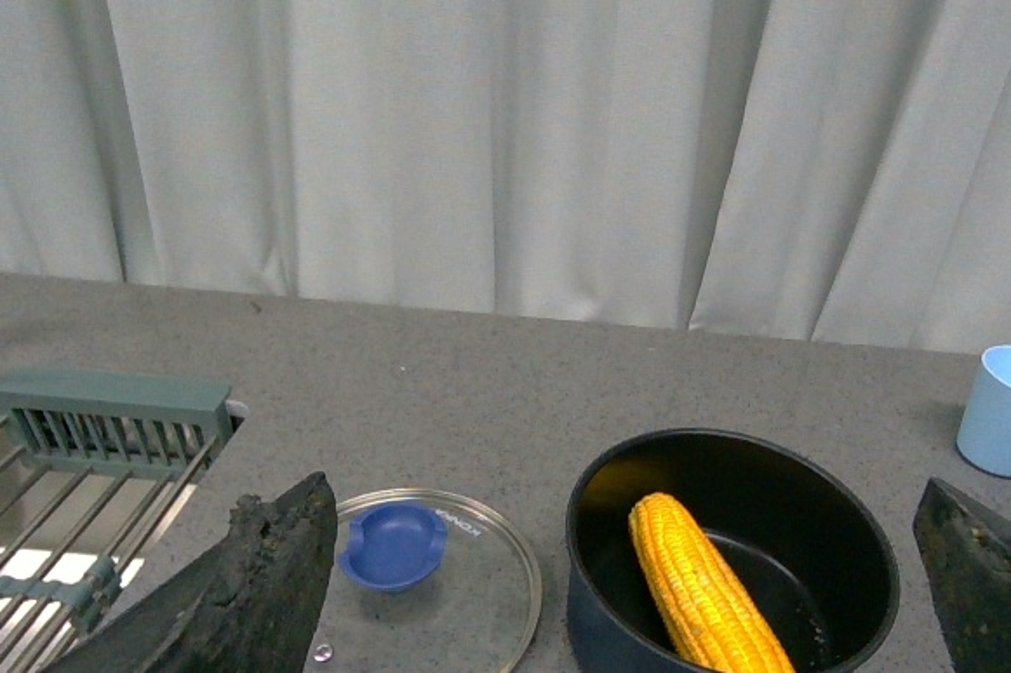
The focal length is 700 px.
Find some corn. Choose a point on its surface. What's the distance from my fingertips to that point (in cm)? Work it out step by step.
Where the fingertips would meet: at (626, 499), depth ~ 10.2 cm
Corn: at (721, 632), depth ~ 33.9 cm
Forward = object depth - fingertip depth = 33.9 - 10.2 = 23.7 cm
Right of the fingertips ~ 7.1 cm
Down from the fingertips ~ 10.9 cm
Total distance = sqrt(forward**2 + right**2 + down**2) = sqrt(23.7**2 + 7.1**2 + 10.9**2) = 27.0 cm
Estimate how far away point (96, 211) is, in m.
0.69
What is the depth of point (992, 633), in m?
0.08
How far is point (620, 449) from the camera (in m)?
0.40
